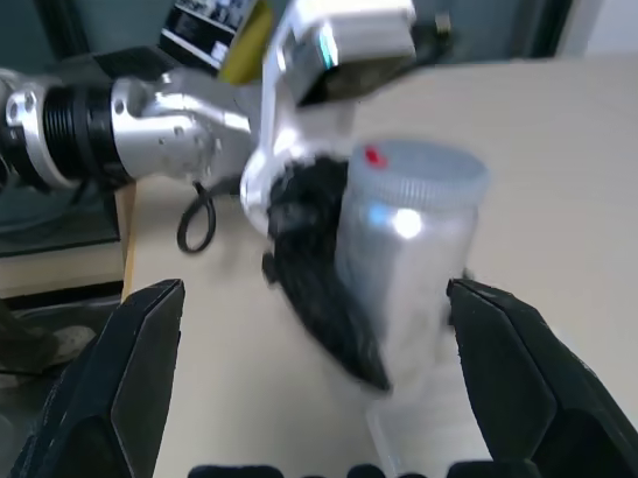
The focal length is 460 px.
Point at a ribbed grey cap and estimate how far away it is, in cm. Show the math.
Location: (432, 184)
Edge pixels: (349, 164), (486, 185)
Size in pixels = sqrt((486 - 349)^2 + (185 - 164)^2) = 139 px
Physical size ≈ 4.7 cm
Depth = focal length * physical size / size in pixels = 460 * 4.7 / 139 = 15.6 cm
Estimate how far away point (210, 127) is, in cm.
25.9
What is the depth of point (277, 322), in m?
0.328
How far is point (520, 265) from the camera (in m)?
0.366
